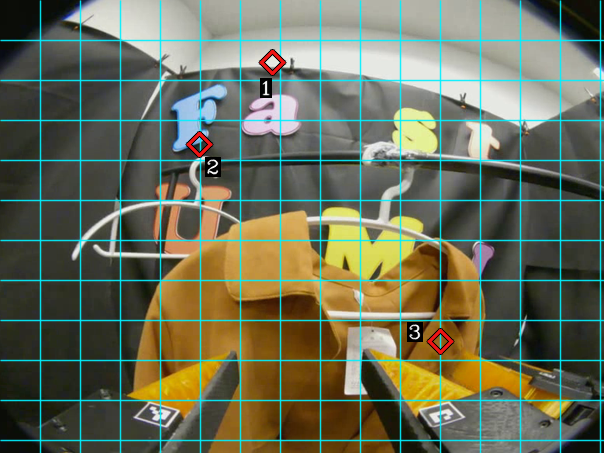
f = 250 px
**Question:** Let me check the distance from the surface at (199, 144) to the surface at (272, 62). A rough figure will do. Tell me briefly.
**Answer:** Straight-line distance, the surface at (199, 144) to the surface at (272, 62): 56 centimeters.

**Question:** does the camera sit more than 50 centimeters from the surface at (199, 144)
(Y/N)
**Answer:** Y.

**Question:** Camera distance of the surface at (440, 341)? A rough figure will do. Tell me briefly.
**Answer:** The surface at (440, 341) lies at roughly 18 centimeters from the camera.

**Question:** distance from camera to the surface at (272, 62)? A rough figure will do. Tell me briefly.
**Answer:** Relative to the camera, the surface at (272, 62) sits at a depth of 91 centimeters.

